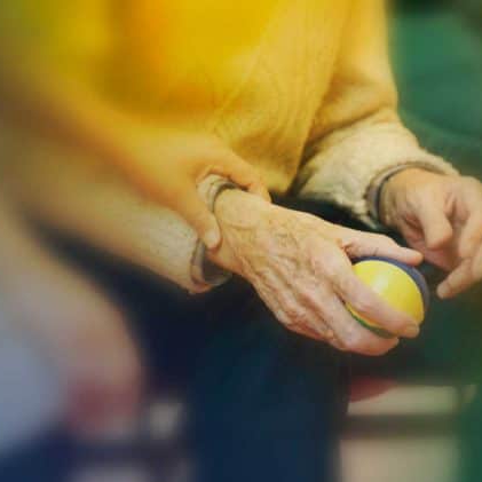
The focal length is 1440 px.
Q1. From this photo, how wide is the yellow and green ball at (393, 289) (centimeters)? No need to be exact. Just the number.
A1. 6

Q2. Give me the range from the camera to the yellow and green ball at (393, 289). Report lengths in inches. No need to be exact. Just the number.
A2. 41

